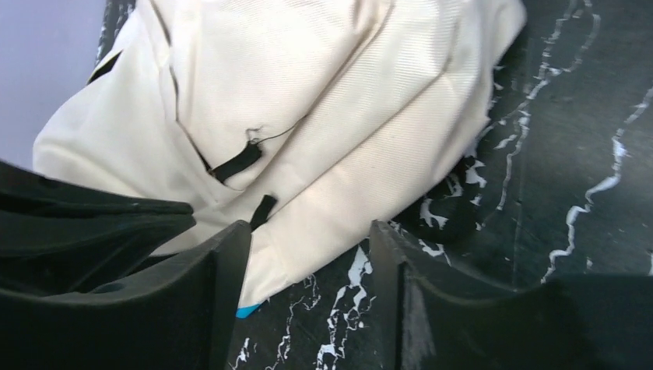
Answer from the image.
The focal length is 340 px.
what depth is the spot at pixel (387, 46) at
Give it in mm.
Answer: 158
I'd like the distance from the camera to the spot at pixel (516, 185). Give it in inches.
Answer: 7.3
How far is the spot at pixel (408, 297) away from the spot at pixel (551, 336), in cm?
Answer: 4.7
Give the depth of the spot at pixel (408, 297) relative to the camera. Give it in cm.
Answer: 8.2
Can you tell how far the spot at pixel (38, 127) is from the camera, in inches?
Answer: 23.0
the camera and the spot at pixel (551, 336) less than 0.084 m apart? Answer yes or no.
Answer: Yes.
